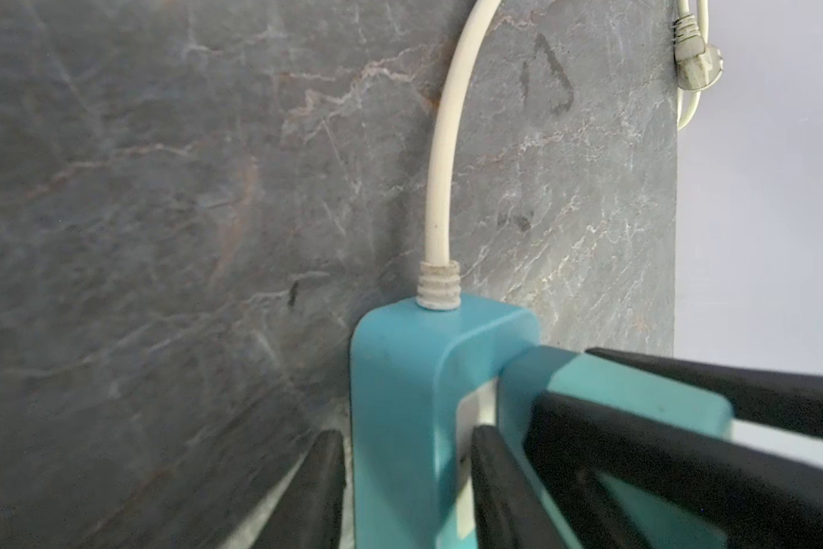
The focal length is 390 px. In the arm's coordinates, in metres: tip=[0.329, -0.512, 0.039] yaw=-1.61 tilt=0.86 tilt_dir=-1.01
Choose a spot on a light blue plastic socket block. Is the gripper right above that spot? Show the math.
Light blue plastic socket block: pixel (685, 540)
Where the gripper would land: (396, 454)
Error right in the image ~ 0.023 m
Error up in the image ~ -0.003 m
Image right, in the arm's axes = (cos(yaw), sin(yaw)) = (cos(-1.61), sin(-1.61)) = (-0.039, -0.999)
Image up, in the arm's axes = (-sin(yaw), cos(yaw)) = (0.999, -0.039)
Move = error right * image right + error up * image up = 0.023 * (-0.039, -0.999) + (-0.003) * (0.999, -0.039) = (-0.004, -0.023) m
Target = tip + move = (0.329, -0.512) + (-0.004, -0.023) = (0.325, -0.535) m
Distance to move = sqrt((-0.004)**2 + (-0.023)**2) = 0.023 m
Lined up (within 0.02 m)? 0.023 >= 0.02, so no
